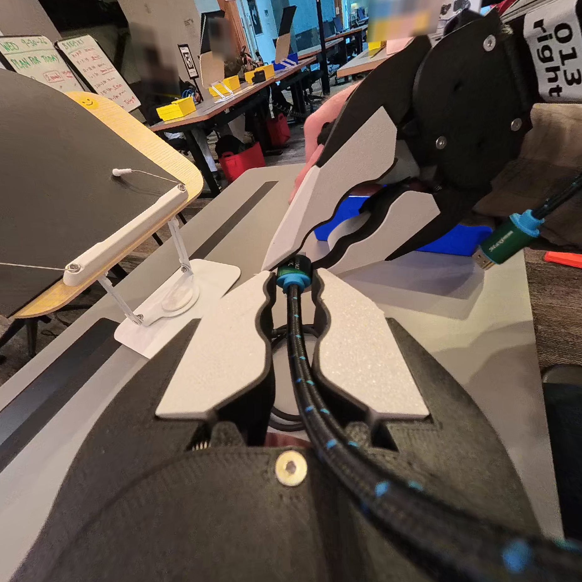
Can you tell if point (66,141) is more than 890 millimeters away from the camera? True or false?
False
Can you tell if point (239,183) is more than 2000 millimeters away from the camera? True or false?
False
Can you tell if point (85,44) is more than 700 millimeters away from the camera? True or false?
True
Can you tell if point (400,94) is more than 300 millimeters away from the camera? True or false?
False
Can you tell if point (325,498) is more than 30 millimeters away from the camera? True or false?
True
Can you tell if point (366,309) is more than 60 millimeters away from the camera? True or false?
True
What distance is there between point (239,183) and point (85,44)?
~1256 millimeters
